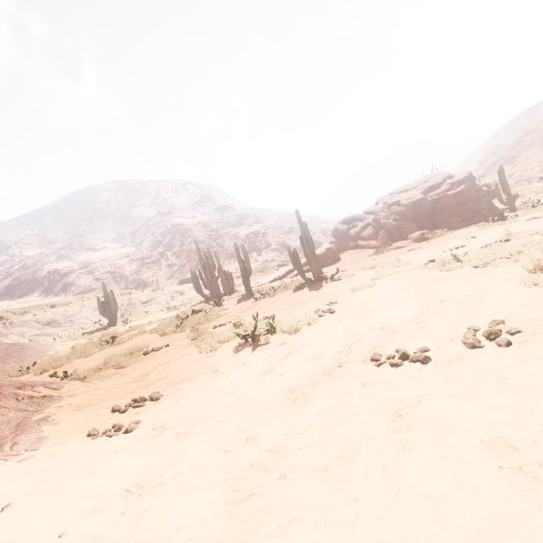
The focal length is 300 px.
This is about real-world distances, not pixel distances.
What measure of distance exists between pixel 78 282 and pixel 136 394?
194 feet

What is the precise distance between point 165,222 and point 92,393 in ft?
228

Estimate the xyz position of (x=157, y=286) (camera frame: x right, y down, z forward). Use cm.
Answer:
(-1947, 258, 5104)

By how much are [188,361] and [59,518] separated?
4.86m

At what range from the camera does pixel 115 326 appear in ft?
84.8

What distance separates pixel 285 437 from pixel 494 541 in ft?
5.56

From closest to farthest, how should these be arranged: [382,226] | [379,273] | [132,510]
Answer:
[132,510]
[379,273]
[382,226]

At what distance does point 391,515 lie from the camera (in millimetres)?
1758

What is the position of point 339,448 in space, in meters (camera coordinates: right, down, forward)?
(0.56, 1.46, 2.47)

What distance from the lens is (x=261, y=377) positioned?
182 inches

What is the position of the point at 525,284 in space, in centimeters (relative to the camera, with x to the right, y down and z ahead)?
(430, 22, 507)

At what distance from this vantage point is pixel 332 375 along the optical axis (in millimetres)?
3854

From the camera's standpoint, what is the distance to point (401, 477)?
79.8 inches

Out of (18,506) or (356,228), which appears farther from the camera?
(356,228)

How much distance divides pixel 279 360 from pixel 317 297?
220 inches

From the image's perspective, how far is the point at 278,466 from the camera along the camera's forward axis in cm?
246

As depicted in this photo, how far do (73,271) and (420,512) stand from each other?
225 ft

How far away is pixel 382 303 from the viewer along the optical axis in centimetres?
694

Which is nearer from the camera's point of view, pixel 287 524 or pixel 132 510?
pixel 287 524

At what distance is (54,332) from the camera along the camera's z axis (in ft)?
90.2

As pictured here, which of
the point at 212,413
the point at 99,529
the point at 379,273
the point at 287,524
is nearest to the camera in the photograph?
the point at 287,524

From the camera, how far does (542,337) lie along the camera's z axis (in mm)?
3226

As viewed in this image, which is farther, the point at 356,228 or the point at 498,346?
the point at 356,228
